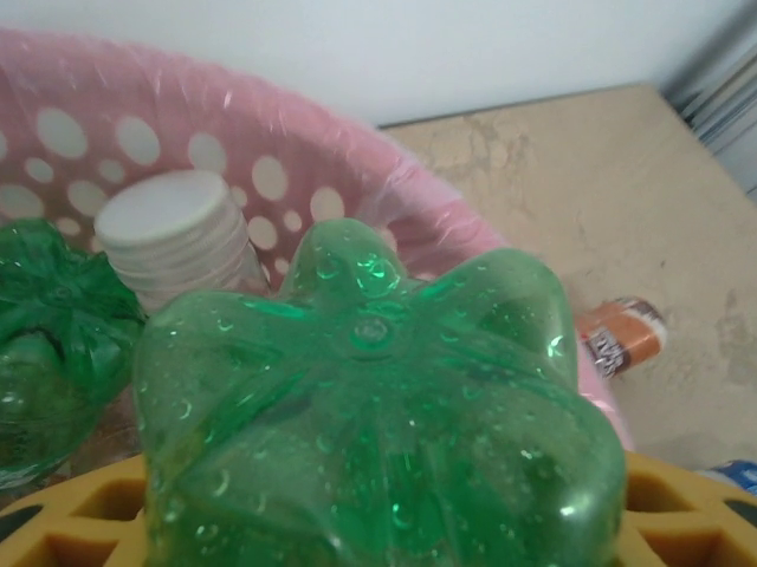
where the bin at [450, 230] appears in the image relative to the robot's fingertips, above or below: above
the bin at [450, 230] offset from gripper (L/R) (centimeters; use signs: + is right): 2
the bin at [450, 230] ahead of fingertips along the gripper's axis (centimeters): 5
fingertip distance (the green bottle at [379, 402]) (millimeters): 38
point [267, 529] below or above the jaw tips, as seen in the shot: below
